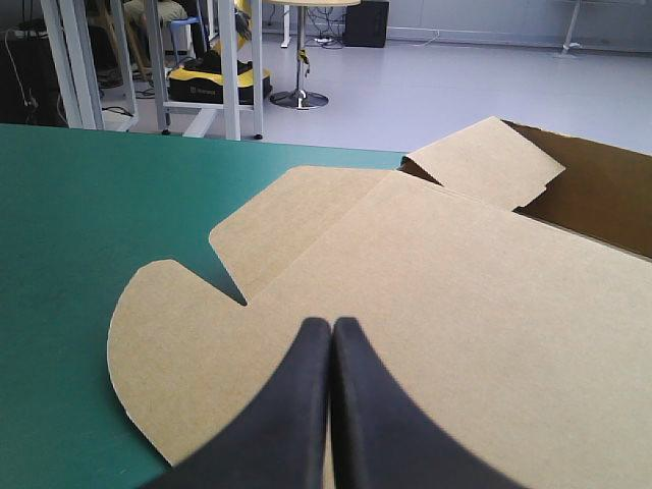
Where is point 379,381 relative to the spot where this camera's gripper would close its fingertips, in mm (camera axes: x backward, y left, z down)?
(33, -8, -4)

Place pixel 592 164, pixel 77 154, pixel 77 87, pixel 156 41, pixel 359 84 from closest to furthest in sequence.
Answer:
pixel 592 164, pixel 77 154, pixel 77 87, pixel 156 41, pixel 359 84

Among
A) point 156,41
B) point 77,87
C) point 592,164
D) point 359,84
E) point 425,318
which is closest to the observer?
point 425,318

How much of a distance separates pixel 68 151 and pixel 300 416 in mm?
696

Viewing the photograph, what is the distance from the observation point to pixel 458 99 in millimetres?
3833

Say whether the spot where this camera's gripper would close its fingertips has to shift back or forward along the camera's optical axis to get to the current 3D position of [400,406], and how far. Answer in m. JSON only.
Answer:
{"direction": "back", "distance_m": 0.041}

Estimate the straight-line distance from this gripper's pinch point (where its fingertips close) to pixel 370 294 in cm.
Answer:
23.3

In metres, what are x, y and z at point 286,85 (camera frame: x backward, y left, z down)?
(-3.908, 0.293, -1.052)

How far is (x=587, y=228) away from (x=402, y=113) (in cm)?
302.4

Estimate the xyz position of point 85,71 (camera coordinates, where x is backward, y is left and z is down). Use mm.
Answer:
(-2256, 1063, -661)

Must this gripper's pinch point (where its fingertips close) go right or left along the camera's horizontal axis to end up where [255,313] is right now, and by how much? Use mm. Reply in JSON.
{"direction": "left", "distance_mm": 51}

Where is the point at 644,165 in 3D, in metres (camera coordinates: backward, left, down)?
(-0.496, -0.312, -0.054)

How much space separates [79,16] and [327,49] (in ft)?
10.865

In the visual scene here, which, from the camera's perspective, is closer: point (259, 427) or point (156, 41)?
point (259, 427)

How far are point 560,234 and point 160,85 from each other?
2912mm

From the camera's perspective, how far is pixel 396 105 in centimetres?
362.5

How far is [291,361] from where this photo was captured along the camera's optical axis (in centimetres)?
9.6

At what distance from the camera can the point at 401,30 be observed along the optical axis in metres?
5.548

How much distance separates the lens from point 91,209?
21.46 inches

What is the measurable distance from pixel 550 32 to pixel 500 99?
2.177 metres

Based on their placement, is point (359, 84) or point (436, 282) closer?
point (436, 282)

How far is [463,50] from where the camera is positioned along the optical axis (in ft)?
17.733

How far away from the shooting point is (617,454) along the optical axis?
0.254 m

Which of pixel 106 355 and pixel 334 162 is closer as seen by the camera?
pixel 106 355

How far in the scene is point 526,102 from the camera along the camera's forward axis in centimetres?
384.2

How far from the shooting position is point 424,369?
12.01 inches

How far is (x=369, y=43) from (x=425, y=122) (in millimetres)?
2412
